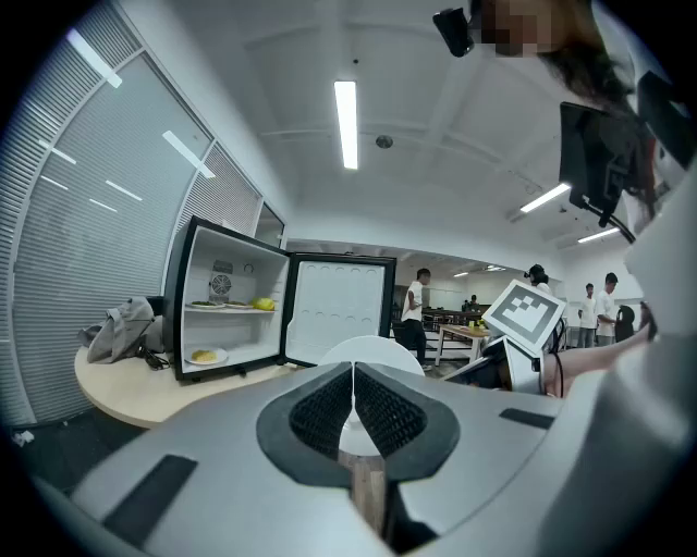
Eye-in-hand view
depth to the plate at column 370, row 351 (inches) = 8.9
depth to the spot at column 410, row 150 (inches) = 91.1
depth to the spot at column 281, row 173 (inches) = 98.1
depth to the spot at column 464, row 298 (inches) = 160.7
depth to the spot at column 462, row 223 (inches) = 110.2
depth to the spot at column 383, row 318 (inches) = 21.9
